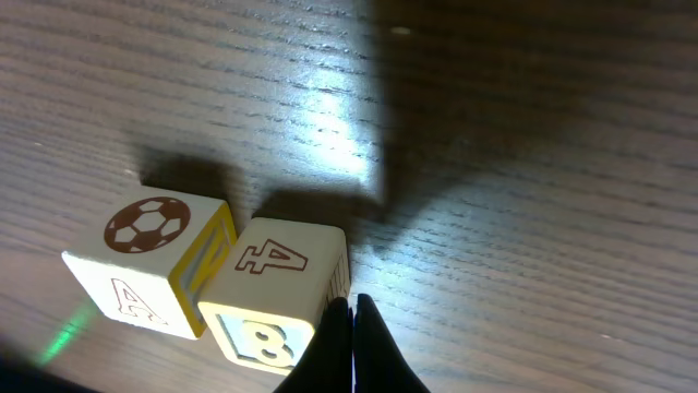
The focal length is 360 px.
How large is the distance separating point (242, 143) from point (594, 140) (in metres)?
0.078

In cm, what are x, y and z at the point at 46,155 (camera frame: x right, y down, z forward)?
(-9.5, -1.3, 11.1)

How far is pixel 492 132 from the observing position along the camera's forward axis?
0.073 metres

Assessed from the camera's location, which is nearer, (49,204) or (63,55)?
(63,55)

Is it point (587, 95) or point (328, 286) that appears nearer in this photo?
point (587, 95)

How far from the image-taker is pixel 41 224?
138 mm

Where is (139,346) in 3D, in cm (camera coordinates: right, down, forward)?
(-11.6, 8.5, 19.7)

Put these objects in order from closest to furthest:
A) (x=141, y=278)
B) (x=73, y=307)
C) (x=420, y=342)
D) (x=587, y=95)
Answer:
1. (x=587, y=95)
2. (x=141, y=278)
3. (x=420, y=342)
4. (x=73, y=307)

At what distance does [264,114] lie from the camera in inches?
3.29

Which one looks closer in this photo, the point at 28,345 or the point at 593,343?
the point at 593,343

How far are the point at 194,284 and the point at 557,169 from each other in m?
0.091

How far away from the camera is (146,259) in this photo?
87 mm

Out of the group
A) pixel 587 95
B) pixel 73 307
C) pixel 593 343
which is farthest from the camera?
pixel 73 307

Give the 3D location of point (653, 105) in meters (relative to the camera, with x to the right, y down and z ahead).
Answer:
(0.055, -0.016, 0.063)

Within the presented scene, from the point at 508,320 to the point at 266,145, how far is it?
8.9cm

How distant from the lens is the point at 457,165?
0.080 m

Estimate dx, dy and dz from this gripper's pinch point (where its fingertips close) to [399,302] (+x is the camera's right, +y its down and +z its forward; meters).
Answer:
(0.018, 0.000, 0.021)

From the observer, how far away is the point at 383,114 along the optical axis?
76mm

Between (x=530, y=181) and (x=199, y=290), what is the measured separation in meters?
0.087

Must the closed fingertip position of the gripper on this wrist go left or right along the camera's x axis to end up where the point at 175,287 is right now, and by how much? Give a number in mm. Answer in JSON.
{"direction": "left", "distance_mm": 41}

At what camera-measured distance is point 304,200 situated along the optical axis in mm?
97

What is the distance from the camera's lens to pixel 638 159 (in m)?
0.070

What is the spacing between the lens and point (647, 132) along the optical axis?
0.217 feet

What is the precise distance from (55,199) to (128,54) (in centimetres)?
7.7

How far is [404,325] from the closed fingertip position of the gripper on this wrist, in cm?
3.6

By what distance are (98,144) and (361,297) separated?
8.7cm

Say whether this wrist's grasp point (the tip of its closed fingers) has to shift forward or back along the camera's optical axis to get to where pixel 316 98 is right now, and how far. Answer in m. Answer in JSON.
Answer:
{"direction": "back", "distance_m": 0.017}
